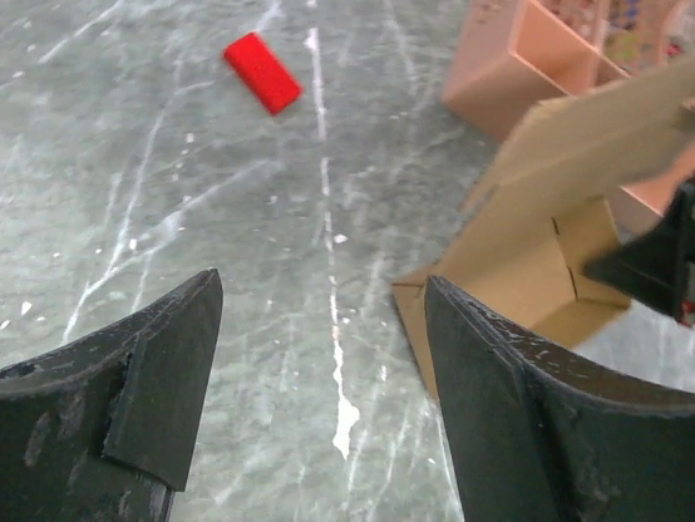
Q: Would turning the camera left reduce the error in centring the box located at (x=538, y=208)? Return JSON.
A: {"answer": "no"}
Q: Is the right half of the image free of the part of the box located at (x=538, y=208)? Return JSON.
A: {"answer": "no"}
